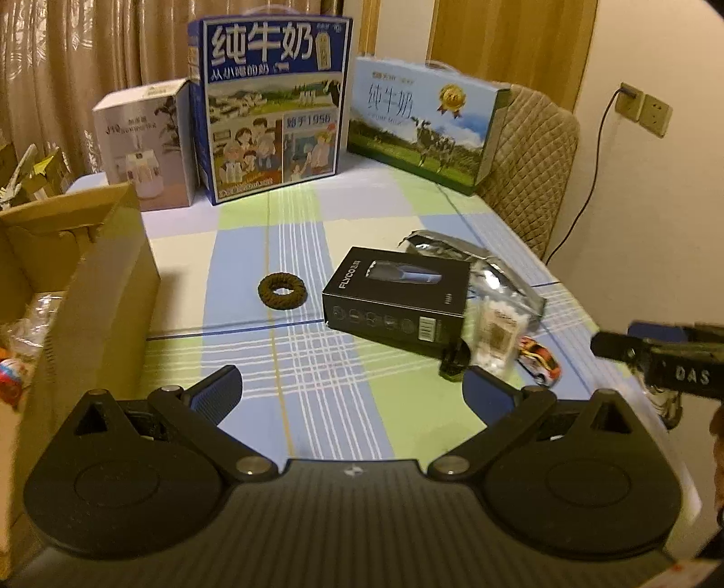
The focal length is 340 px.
Let me check the distance from point (572, 255) to point (413, 50). Measure in meters.
0.733 m
Estimate how far from the lens point (99, 315) is. Measure in meters.
0.192 m
Quick check: how far is point (230, 264) from point (99, 315), in meters?
0.199 m
How do point (318, 251) and point (413, 50) compare, which is closer to the camera?
point (318, 251)
i need the depth for point (230, 443)
Measure in meters.
0.067 m
How much distance lies between point (570, 316) and point (230, 443), point to point, in meters?
0.428 m
What's the depth of point (230, 264) in this frame, in meters?
0.381 m
Point (572, 255) vs point (570, 316): how much deeper into the scene is the first, in meters?
0.501 m
